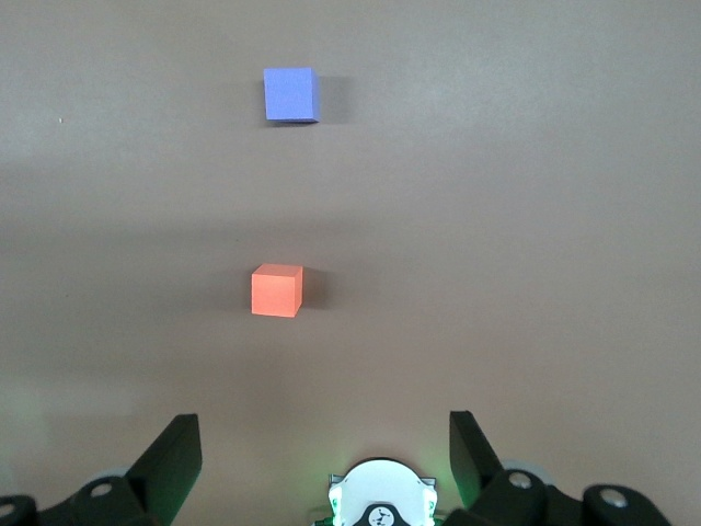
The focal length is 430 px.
Find the orange block. Give the pixel, then the depth in cm. -> (x=276, y=292), 60.0 centimetres
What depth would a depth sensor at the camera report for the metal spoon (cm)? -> no metal spoon in view
So how far is the purple block seen at (x=291, y=94) from the point at (x=124, y=501) (cm)? -> 50.4
Could you tell me how far apart the point at (x=670, y=121) and the point at (x=454, y=201) really are (cm)? -> 30.1
